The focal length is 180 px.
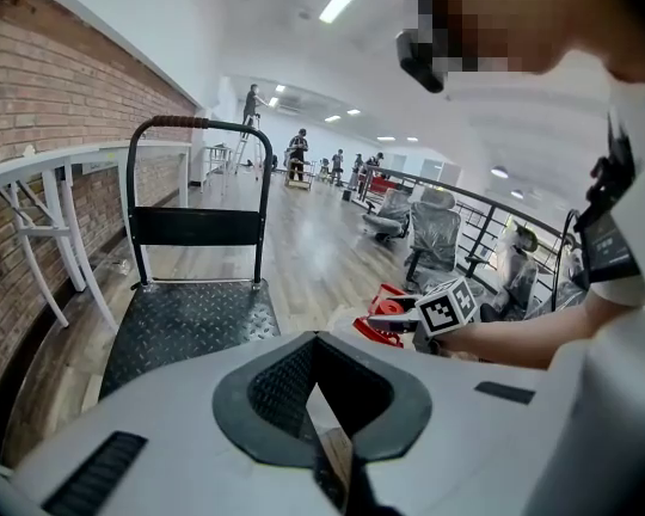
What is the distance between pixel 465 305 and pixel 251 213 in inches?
25.82

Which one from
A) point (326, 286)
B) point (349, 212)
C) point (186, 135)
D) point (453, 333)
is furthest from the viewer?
point (349, 212)

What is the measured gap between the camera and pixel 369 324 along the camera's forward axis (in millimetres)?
360

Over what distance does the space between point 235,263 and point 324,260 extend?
2.333 feet

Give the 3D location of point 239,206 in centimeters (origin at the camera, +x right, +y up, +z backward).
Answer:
(-113.8, 70.9, -226.1)

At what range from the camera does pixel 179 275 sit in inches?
36.10

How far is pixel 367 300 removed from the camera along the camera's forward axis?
1202mm

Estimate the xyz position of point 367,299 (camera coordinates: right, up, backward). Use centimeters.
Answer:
(30.7, -28.4, -121.5)

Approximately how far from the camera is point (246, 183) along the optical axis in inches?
148.62

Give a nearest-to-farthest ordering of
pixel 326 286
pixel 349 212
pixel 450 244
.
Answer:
1. pixel 326 286
2. pixel 450 244
3. pixel 349 212

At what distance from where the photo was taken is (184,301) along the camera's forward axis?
0.597 meters

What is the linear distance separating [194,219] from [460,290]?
74.2 cm

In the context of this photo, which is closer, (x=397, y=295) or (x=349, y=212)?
(x=397, y=295)

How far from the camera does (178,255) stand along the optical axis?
1062mm

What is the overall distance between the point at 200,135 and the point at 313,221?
8.198 feet

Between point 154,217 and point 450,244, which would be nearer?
point 154,217

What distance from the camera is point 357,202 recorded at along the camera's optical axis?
13.954 feet

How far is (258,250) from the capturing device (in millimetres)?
704

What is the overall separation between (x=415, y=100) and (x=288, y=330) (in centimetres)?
530.1

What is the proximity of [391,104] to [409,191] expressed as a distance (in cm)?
261.1

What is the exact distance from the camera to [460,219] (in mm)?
1446

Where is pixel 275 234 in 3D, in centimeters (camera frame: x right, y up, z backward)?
(-46.9, 23.1, -174.3)

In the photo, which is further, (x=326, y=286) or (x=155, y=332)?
(x=326, y=286)
